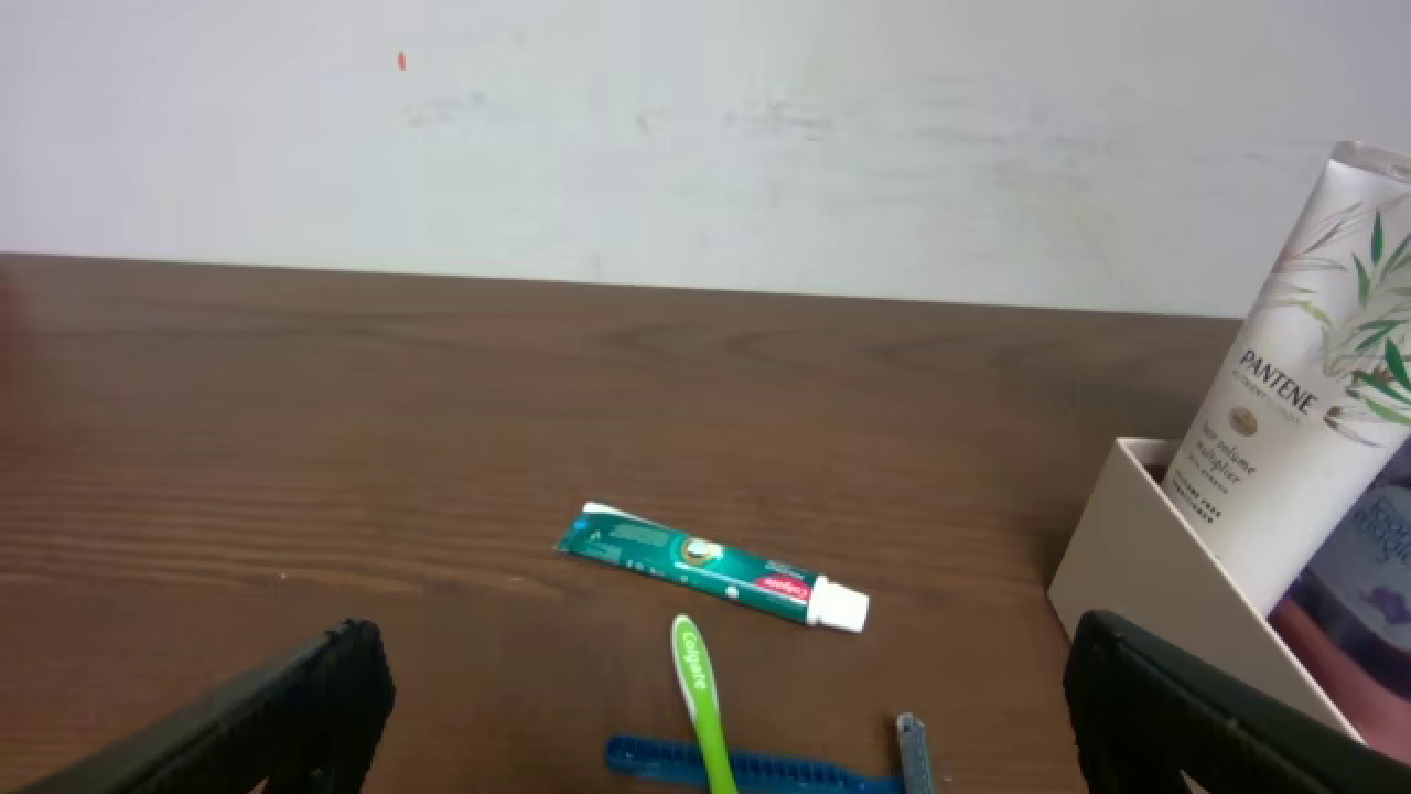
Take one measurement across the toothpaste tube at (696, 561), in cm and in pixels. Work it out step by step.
Actual size: about 14.0 cm
Edges: (574, 525), (866, 613)
Apparent size = sqrt((866 - 574)^2 + (613 - 525)^2) = 305 px
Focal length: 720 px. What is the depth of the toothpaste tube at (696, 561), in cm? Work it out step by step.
Depth = focal length * actual size / apparent size = 720 * 14.0 / 305 = 33.0 cm
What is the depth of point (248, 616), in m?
0.295
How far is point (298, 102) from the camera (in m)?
0.529
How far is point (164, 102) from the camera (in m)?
0.526
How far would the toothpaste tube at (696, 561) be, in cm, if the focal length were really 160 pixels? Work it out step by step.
Depth = focal length * actual size / apparent size = 160 * 14.0 / 305 = 7.3 cm
